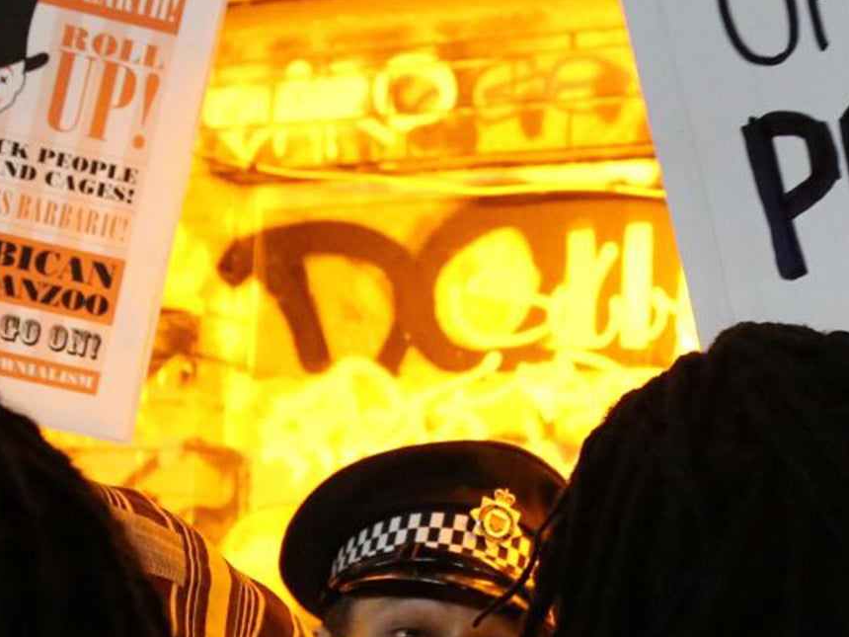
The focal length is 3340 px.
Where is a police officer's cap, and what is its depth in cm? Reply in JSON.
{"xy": [421, 524], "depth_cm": 274.2}
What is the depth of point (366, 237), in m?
3.802
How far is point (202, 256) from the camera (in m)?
3.797
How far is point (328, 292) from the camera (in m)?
3.800
